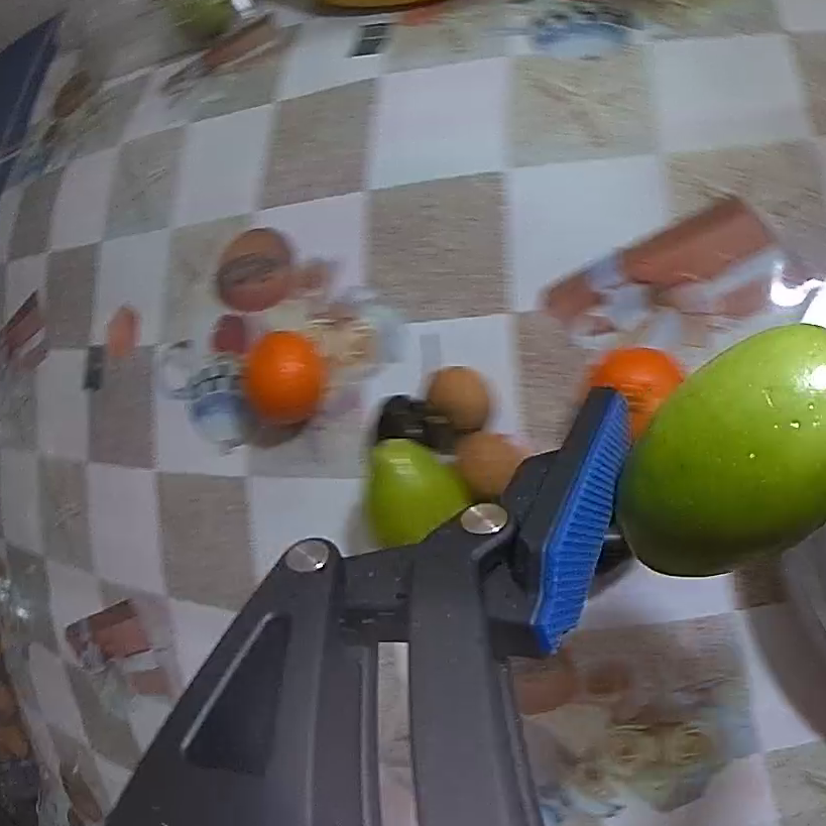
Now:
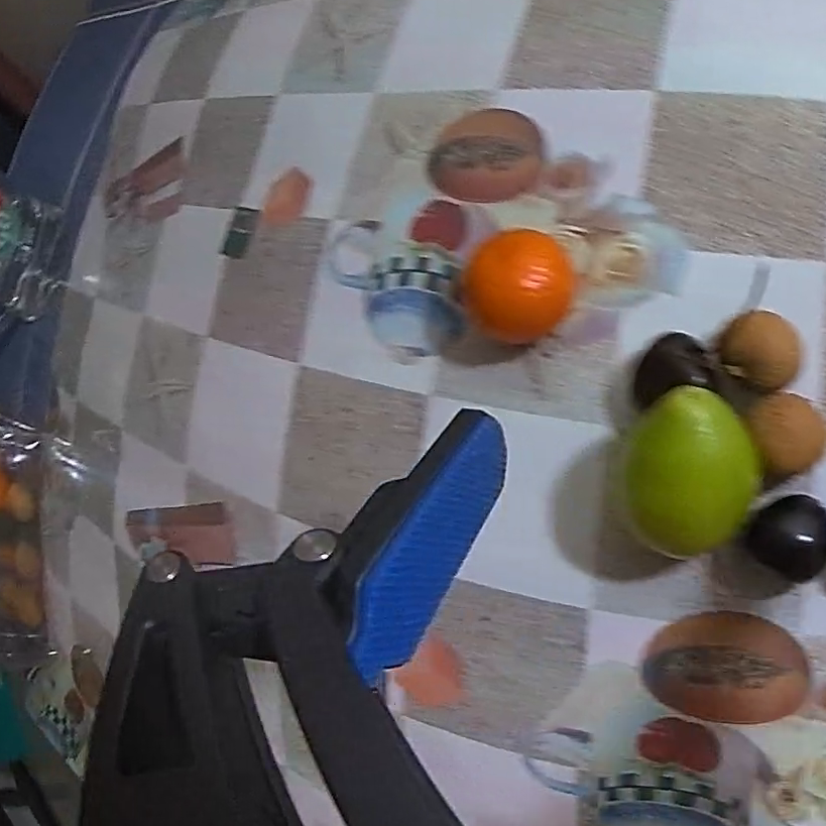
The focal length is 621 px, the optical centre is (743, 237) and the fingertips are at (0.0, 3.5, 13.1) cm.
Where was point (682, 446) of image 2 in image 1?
[390, 489]
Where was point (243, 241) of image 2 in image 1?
[98, 374]
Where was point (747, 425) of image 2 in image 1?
[454, 462]
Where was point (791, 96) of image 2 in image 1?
[471, 173]
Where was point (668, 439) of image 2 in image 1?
[380, 483]
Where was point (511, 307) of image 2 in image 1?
[279, 396]
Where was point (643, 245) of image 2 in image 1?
[372, 325]
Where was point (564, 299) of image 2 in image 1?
[317, 382]
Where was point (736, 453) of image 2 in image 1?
[438, 487]
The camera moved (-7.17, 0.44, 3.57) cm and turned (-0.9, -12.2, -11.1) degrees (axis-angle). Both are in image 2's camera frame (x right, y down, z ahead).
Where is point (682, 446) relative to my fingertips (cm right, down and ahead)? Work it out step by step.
In image 1: (390, 489)
Lens distortion: too large to triangulate
Depth by eye ≈ 14.5 cm
Right of the camera ≈ -1.5 cm
Down from the camera ≈ 5.1 cm
From the fingertips = (right, down, depth) − fingertips = (-1.5, 5.1, 14.5) − (0.0, 3.5, 13.1) = (-1.5, 1.6, 1.4) cm
Between the fingers? no
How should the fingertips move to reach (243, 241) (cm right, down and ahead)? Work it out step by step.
In image 1: (98, 374)
Lens distortion: too large to triangulate
Depth by eye ≈ 21.4 cm
Right of the camera ≈ -22.7 cm
Down from the camera ≈ 0.2 cm
From the fingertips = (right, down, depth) − fingertips = (-22.7, 0.2, 21.4) − (0.0, 3.5, 13.1) = (-22.7, -3.3, 8.3) cm
Between the fingers? no
